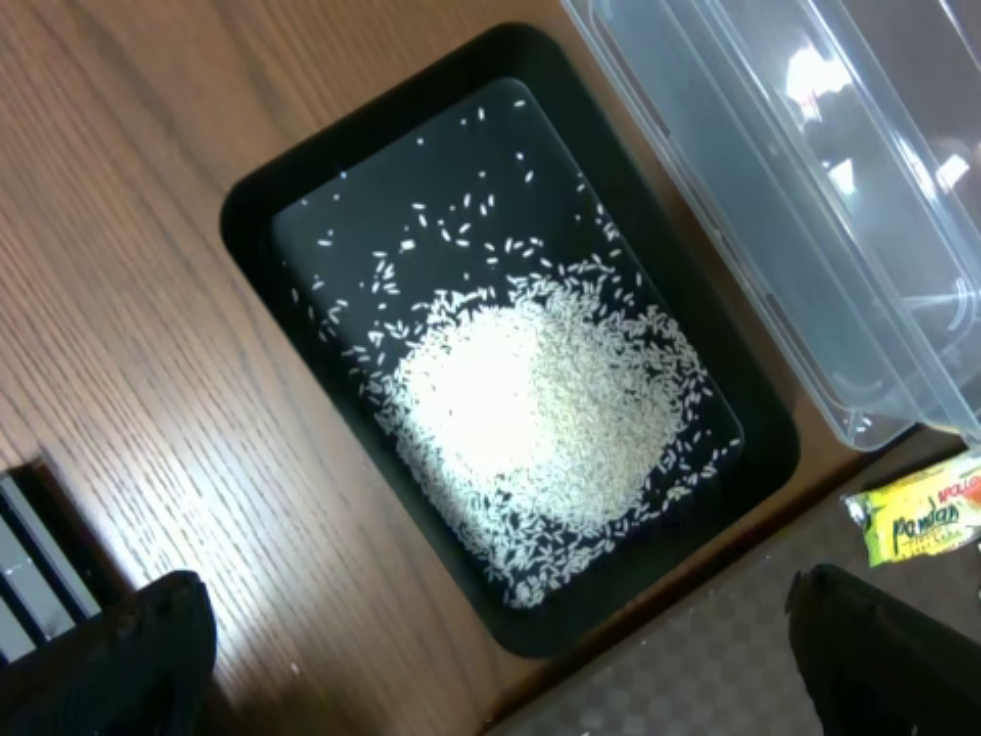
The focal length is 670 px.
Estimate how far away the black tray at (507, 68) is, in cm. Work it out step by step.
True size ≈ 28.9 cm
Edge pixels: (366, 107), (672, 567)
Apparent size = √((672 − 366)² + (567 − 107)²) = 552 px
Depth = focal length × true size / apparent size = 670 × 28.9 / 552 = 35.1 cm
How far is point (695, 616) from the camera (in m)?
0.366
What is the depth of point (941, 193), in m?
0.380
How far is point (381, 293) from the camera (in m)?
0.344
